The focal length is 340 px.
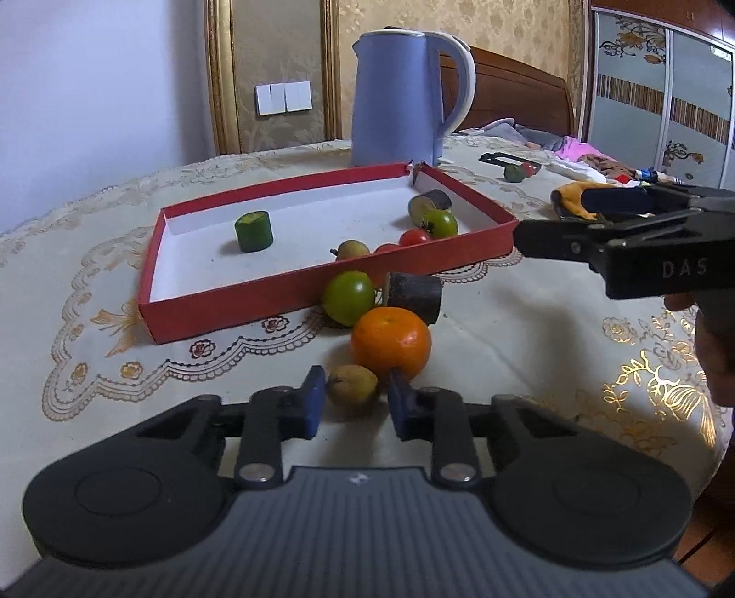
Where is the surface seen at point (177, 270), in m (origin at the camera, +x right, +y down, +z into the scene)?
(-0.164, -0.018, 0.281)

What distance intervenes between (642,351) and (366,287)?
21.8 cm

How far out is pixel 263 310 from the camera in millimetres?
225

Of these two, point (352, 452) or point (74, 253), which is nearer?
point (352, 452)

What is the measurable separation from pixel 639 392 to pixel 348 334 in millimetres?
205

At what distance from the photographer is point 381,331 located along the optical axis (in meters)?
0.176

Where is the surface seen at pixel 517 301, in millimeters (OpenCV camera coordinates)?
(123, 8, 245)

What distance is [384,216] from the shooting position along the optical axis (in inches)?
14.24

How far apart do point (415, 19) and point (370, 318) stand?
1.378 meters

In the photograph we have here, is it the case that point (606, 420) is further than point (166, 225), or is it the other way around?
point (166, 225)

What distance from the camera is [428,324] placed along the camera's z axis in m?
0.207

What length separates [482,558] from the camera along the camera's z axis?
3.8 cm

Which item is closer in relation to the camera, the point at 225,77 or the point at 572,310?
the point at 572,310

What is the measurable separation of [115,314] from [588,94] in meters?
3.633

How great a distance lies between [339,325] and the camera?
0.744 feet

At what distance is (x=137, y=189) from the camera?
502 millimetres

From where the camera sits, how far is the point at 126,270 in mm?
283

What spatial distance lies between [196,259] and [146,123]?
0.754 meters

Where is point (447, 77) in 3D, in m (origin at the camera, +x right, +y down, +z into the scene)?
(0.359, -0.855, 1.148)

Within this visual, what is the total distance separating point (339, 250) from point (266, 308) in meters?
0.070

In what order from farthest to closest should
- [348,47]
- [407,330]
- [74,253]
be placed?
[348,47], [74,253], [407,330]

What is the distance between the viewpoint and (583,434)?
6.4 cm

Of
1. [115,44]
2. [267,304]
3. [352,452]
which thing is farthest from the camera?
[115,44]
